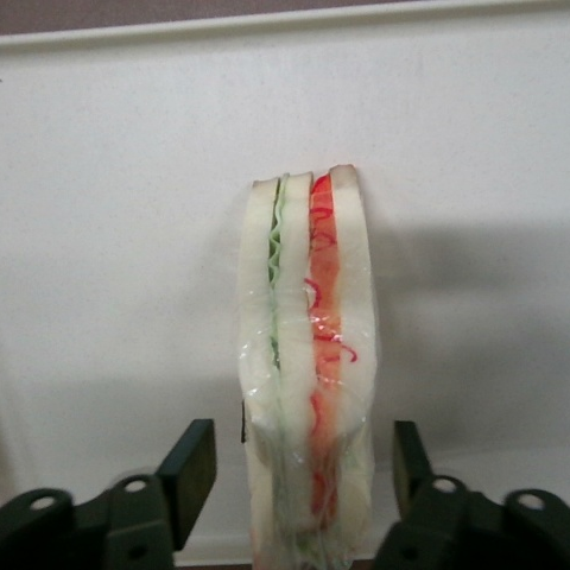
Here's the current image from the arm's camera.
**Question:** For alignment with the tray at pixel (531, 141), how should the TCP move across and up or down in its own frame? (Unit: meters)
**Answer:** Right: 0.095 m, up: 0.110 m.

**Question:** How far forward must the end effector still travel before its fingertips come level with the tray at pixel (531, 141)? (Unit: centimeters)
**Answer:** About 5.3 cm.

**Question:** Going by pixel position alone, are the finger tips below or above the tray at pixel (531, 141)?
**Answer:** Below.

